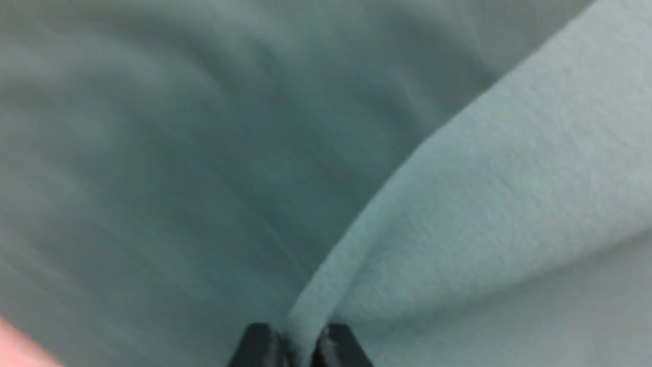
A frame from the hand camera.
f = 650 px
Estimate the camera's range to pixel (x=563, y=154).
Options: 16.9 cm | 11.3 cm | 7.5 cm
16.9 cm

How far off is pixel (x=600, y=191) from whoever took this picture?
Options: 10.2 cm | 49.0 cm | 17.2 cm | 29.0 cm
17.2 cm

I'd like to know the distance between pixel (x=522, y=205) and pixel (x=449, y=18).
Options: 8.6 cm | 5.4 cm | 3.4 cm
5.4 cm

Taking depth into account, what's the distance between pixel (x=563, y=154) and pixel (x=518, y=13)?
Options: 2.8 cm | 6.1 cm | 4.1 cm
4.1 cm

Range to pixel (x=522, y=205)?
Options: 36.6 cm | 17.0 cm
17.0 cm

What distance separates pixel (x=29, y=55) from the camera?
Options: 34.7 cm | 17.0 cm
17.0 cm

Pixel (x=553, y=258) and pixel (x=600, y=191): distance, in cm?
2.1 cm

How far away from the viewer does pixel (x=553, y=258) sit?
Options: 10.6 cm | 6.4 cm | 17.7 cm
17.7 cm

